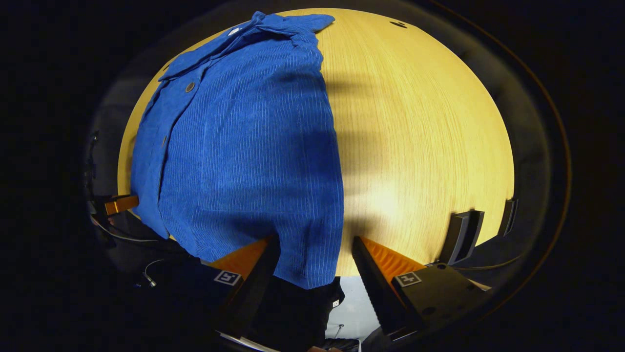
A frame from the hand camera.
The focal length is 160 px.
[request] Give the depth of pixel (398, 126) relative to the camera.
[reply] 5.5 in.
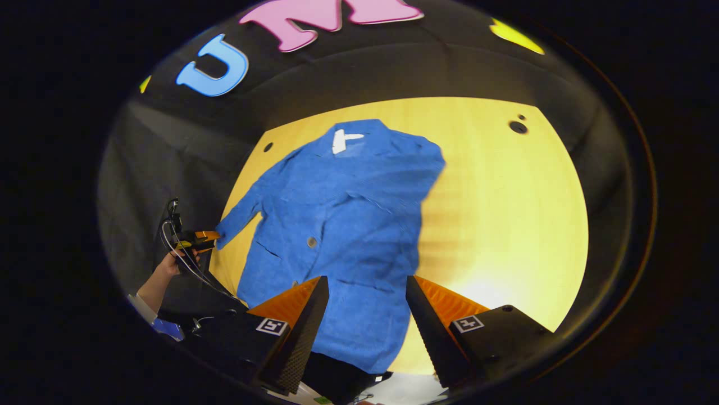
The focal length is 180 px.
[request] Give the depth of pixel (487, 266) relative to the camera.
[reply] 8.8 in.
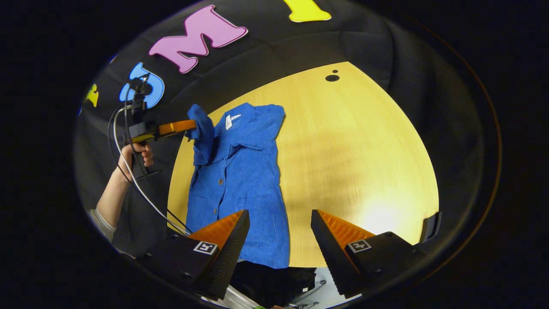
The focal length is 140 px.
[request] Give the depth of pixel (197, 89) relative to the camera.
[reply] 19.8 in.
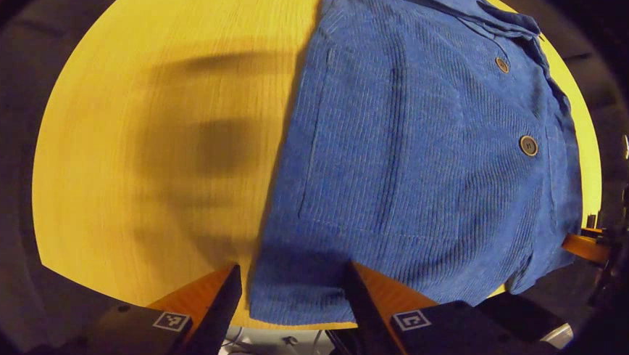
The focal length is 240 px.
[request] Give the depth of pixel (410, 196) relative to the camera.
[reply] 6.0 in.
